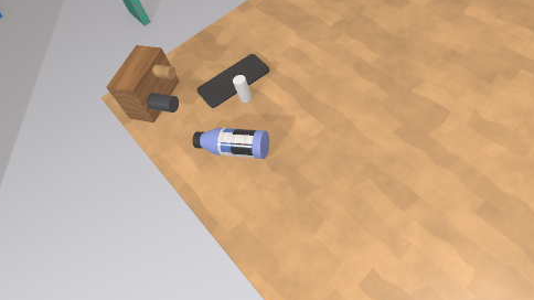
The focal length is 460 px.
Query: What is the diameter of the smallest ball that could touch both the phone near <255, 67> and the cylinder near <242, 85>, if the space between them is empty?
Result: approximately 1 centimeter
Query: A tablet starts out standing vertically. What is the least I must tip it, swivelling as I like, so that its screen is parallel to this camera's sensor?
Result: approximately 53 degrees
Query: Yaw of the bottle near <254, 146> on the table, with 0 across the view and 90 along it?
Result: approximately 14 degrees
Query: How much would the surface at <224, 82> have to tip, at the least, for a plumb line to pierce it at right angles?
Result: approximately 0 degrees
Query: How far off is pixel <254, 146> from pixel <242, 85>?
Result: approximately 14 centimeters
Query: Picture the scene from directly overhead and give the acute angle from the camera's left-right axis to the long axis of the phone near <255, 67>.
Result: approximately 34 degrees
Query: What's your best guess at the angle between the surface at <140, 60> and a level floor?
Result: approximately 0 degrees
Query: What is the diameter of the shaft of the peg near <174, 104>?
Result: approximately 3 centimeters
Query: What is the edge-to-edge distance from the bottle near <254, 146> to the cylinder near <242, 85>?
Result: approximately 9 centimeters
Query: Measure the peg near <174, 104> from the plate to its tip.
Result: approximately 5 centimeters
